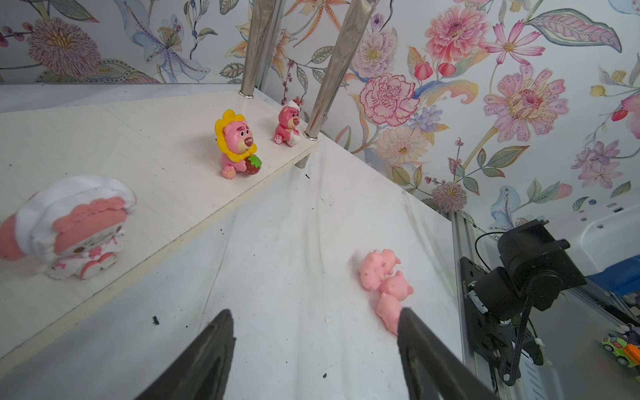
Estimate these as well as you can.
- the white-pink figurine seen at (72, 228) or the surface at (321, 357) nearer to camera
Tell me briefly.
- The white-pink figurine seen at (72, 228), I think.
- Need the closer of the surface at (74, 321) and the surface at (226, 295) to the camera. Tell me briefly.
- That would be the surface at (74, 321).
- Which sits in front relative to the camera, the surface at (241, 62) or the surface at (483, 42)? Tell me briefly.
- the surface at (483, 42)
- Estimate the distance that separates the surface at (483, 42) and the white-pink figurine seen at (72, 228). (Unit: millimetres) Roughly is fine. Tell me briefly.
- The distance is about 719 mm.
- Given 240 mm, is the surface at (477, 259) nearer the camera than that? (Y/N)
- N
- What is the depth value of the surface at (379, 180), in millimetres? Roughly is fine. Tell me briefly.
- 594 mm from the camera.
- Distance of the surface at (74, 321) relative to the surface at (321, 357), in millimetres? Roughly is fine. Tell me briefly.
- Around 194 mm, point to point.
